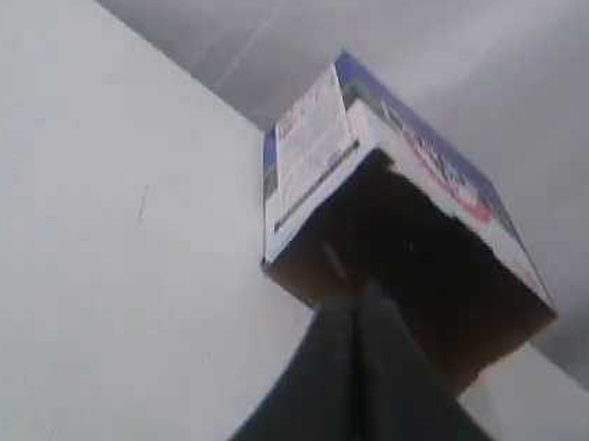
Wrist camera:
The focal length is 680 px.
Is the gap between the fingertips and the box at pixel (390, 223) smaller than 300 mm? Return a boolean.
False
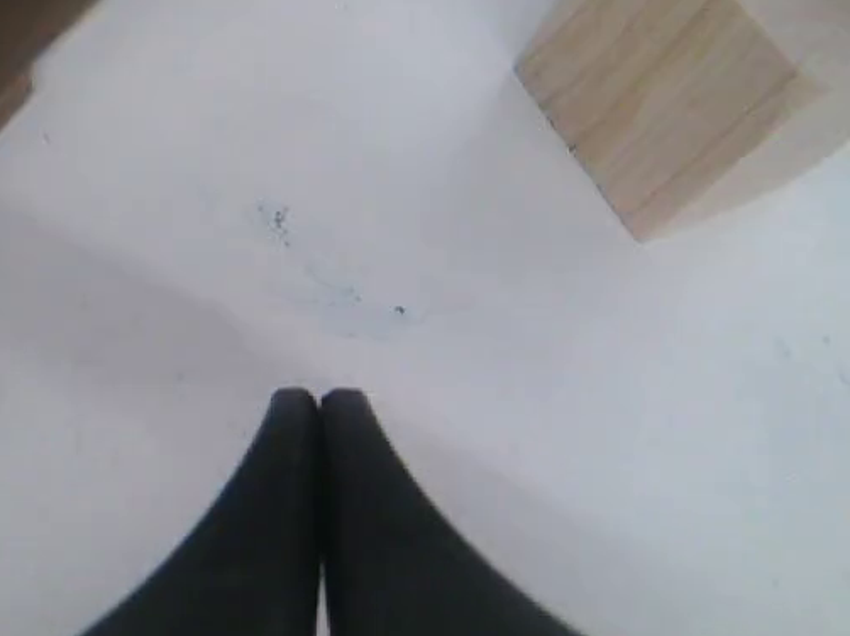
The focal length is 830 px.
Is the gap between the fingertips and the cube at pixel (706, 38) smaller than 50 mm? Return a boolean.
False
